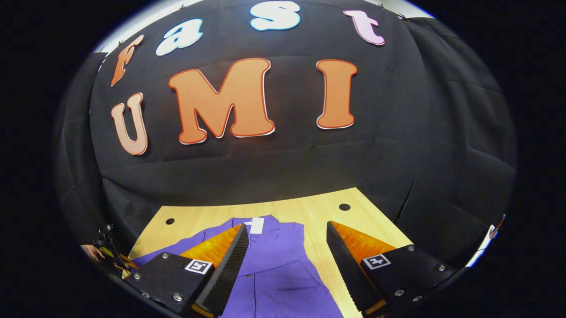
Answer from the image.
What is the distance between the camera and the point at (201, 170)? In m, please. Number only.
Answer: 0.58
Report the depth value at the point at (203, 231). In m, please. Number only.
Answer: 0.51
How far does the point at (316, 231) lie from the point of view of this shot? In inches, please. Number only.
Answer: 20
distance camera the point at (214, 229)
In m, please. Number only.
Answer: 0.52
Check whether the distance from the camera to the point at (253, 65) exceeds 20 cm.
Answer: yep
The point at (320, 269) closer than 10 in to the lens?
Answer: nope
